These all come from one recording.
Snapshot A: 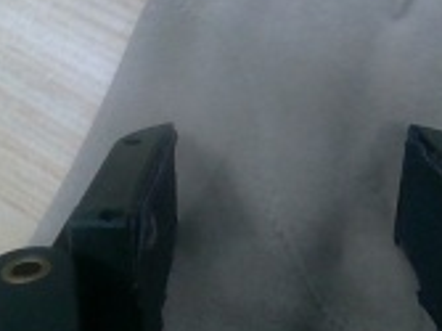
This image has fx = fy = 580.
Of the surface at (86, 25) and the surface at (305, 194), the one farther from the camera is the surface at (86, 25).
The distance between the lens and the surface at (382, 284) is 94 millimetres.
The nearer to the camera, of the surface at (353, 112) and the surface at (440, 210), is the surface at (440, 210).
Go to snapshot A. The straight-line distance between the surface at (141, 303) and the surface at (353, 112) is 57 millimetres.
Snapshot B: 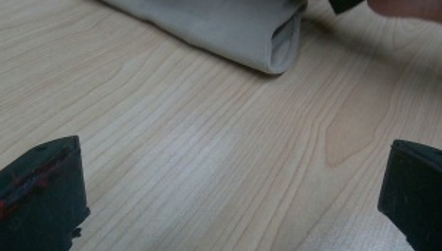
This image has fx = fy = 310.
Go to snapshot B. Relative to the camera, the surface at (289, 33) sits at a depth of 210 millimetres.
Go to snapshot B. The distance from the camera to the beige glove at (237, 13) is 200 millimetres.
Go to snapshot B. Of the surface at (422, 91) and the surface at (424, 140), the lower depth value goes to the surface at (424, 140).
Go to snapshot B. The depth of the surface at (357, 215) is 136 millimetres.
